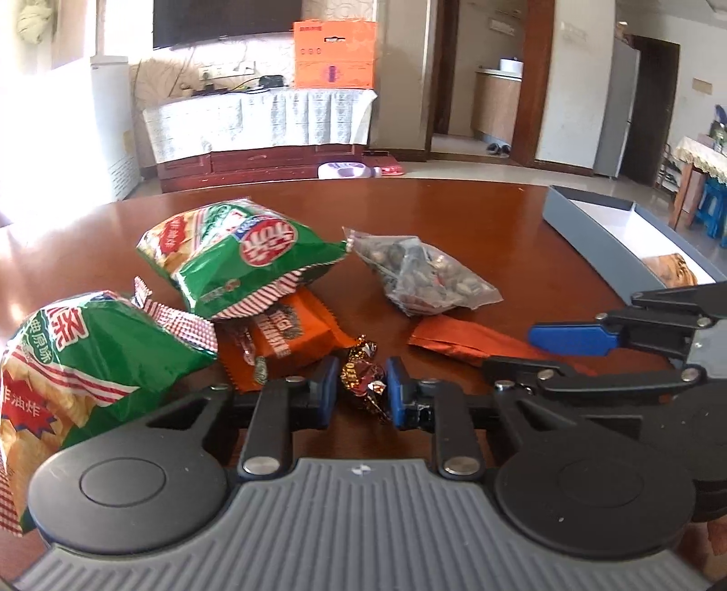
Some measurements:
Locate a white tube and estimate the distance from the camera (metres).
No white tube visible
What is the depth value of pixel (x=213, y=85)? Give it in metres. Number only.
1.705
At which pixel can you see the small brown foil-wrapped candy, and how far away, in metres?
(x=361, y=374), 0.145 m
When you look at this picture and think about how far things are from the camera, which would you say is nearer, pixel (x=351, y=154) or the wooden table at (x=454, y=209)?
wooden table at (x=454, y=209)
